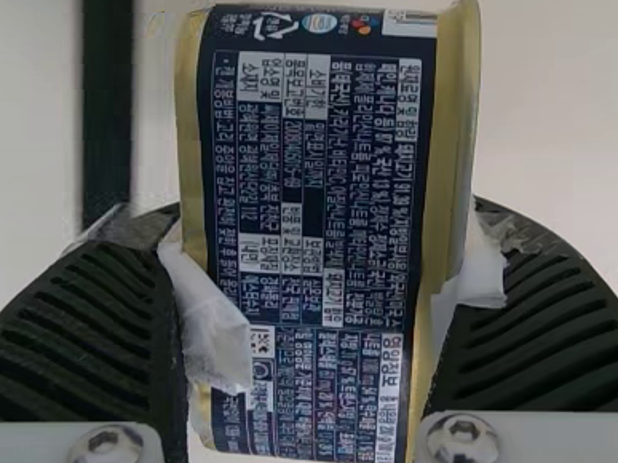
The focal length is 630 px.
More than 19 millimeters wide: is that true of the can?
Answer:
yes
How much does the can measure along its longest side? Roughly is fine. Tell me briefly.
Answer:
It's about 78 millimeters long.
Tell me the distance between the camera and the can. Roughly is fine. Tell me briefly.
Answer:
Roughly 95 millimeters from the viewpoint.
